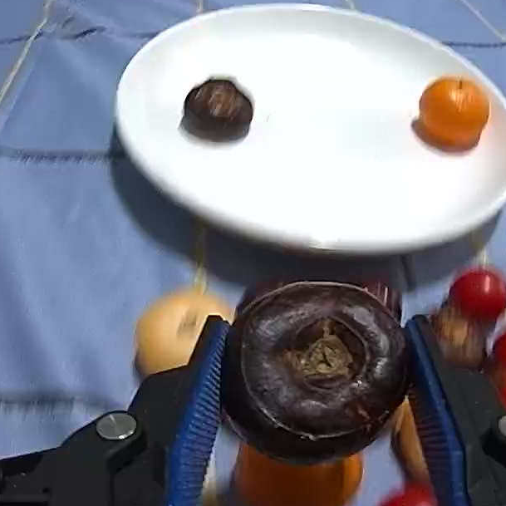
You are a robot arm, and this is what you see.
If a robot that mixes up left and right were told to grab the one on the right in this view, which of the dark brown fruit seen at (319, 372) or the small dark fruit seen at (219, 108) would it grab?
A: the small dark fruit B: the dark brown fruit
A
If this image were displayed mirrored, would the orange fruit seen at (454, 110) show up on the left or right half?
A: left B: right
A
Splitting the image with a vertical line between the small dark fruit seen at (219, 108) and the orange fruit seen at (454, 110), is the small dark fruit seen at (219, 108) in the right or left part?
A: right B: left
B
